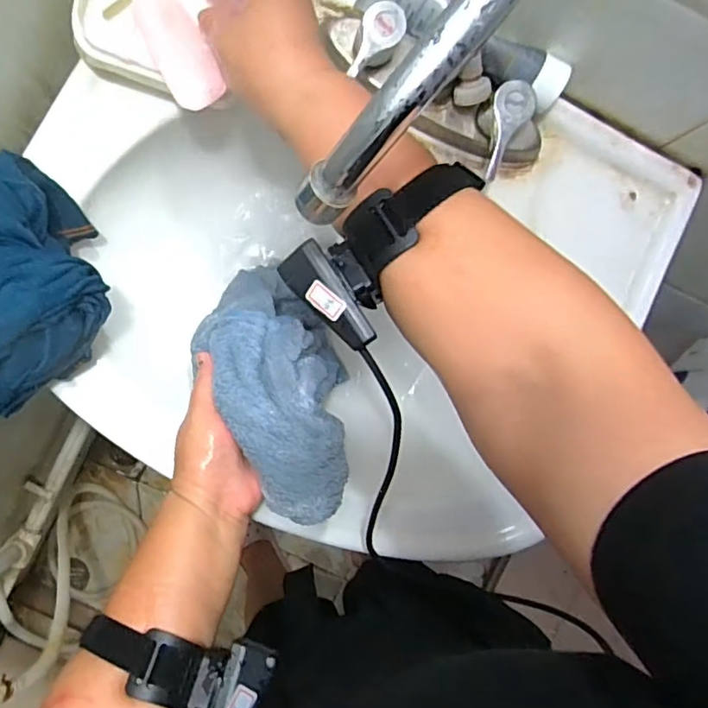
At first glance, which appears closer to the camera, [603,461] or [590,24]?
[603,461]

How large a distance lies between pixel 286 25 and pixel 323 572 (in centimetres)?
43.2

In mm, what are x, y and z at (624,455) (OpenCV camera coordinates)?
(97, 39, 226)

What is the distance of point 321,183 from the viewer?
0.820 feet

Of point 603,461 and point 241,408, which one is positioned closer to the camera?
point 603,461

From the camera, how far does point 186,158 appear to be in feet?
1.504

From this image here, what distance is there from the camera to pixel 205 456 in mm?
364

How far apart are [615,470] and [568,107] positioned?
1.084ft

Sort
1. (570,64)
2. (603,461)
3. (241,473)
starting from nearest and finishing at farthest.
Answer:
(603,461), (241,473), (570,64)

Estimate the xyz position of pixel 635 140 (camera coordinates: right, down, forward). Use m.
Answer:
(0.201, -0.154, 0.468)

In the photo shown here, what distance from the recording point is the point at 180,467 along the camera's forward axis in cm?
36.6

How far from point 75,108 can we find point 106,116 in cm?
2.2

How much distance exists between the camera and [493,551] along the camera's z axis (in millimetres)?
418

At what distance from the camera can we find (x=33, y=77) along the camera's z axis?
394mm

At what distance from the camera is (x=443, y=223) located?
292 mm

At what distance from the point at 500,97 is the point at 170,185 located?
25.3cm

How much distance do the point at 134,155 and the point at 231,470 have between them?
0.254 metres

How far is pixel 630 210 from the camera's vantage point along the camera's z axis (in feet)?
1.603

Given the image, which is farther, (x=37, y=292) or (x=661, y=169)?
(x=661, y=169)

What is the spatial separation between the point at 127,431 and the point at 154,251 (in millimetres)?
156

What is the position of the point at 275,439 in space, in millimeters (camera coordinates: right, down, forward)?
(-55, 59, 373)

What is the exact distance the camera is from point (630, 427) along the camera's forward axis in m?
0.230

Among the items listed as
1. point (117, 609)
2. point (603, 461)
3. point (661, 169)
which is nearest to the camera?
point (603, 461)
